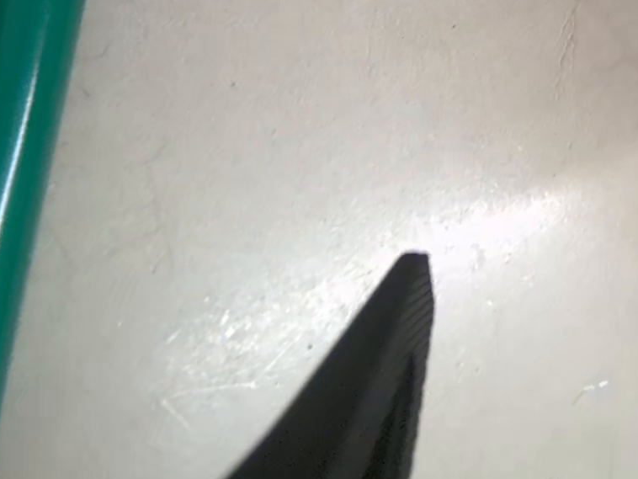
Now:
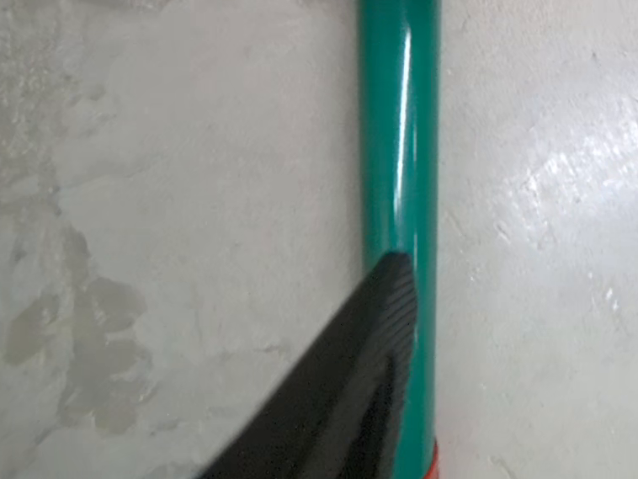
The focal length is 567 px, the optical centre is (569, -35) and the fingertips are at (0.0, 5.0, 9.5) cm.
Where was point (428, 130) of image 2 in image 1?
[40, 157]
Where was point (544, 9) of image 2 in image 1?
[190, 41]
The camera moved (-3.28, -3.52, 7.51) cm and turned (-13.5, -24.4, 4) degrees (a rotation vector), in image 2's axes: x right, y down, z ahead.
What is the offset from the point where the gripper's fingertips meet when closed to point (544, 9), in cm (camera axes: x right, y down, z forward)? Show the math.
In image 1: (190, 41)
Lens distortion: small
With the camera's turn undone = (190, 41) rotated by (13.5, 24.4, -4) degrees = (478, -82)
Disparity in y = -82 − 9 = -91 px
Pixels from centre = -82 − (-35) = -47 px
Depth = (focal length × move down − pixels from centre × move ahead) / disparity = (567 × (-3.52) − (-47) × 7.51) / (-91) = (-1995.84 − (-352.97)) / (-91) = -1642.87 / (-91) = 18.1 cm
Right of the camera = (x − centre x) × depth / focal length = (544 − 569) × 18.1 / 567 = -0.8 cm
Down from the camera = (y − centre y) × depth / focal length = (9 − (-35)) × 18.1 / 567 = 1.4 cm
Offset = (right, down, depth) − fingertips = (-0.8, 1.4, 18.1) − (0.0, 5.0, 9.5) = (-0.8, -3.6, 8.6) cm
Between the fingers? no
